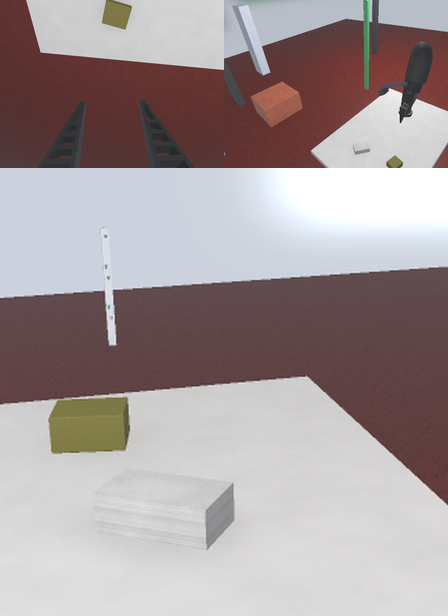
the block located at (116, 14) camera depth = 35 cm
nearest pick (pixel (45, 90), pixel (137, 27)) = Pixel (137, 27)
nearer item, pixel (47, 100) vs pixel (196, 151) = Pixel (47, 100)
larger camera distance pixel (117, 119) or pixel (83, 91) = Pixel (117, 119)
